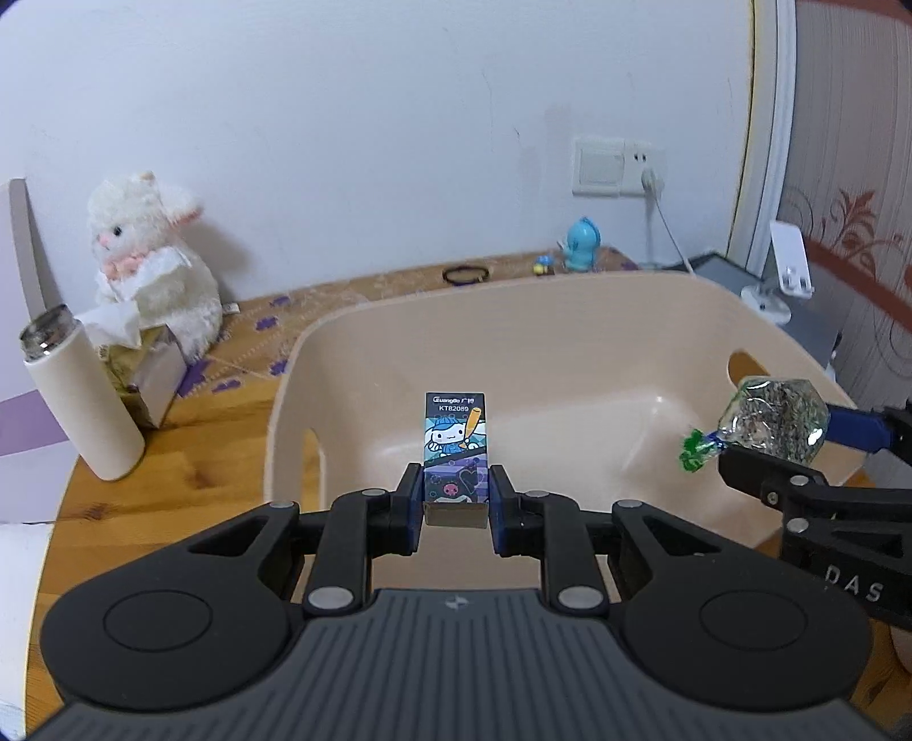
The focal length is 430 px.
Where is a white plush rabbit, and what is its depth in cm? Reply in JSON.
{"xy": [147, 266], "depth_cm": 34.5}
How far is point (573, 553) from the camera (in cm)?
7.4
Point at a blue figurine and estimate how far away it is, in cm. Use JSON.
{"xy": [584, 237], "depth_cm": 52.6}
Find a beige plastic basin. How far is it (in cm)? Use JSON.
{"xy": [593, 374], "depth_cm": 31.8}
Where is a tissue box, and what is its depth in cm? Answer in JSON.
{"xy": [454, 418], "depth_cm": 15.7}
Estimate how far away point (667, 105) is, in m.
0.511
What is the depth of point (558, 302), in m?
0.280
